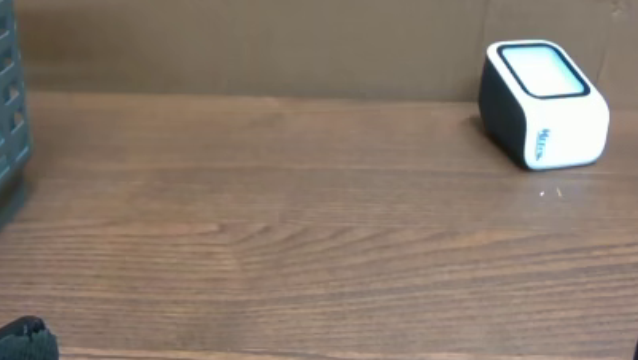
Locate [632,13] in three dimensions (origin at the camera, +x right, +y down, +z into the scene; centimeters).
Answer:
(35.2, -18.7, 56.2)

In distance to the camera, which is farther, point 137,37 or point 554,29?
point 137,37

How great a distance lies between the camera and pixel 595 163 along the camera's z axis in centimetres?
49.2

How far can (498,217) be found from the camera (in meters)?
0.415

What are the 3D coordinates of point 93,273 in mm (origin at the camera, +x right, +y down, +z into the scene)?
(-152, 63, 353)

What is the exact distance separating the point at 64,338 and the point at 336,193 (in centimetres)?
22.7

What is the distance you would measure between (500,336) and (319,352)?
110mm

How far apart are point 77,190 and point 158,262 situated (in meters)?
0.127

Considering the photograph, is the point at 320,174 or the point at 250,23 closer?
the point at 320,174

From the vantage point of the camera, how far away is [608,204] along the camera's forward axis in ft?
1.421

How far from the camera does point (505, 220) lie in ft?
1.349

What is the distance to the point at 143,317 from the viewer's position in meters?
0.321

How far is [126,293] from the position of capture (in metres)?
0.338

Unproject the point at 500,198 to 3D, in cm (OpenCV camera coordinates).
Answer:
(15.5, 1.5, 43.8)

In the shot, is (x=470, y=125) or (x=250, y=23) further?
(x=250, y=23)

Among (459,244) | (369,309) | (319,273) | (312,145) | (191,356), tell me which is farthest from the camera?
(312,145)

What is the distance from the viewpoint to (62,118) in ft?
1.831

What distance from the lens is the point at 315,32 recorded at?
600mm

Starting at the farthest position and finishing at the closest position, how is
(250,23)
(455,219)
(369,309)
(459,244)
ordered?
1. (250,23)
2. (455,219)
3. (459,244)
4. (369,309)

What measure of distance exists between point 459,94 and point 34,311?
49.7cm

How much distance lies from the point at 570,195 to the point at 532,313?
16.1 centimetres

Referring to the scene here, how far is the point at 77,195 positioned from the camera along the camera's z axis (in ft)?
1.426

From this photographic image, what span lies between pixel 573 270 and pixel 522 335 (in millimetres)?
82
